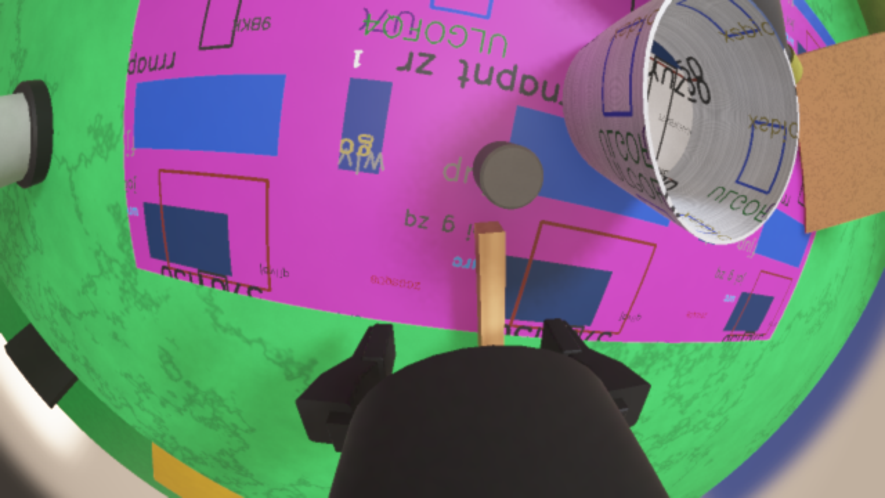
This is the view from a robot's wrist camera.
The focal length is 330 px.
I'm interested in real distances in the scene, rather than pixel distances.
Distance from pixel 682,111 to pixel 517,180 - 4.1 inches
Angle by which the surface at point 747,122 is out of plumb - 5°
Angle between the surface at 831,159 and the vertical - 52°
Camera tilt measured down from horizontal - 68°
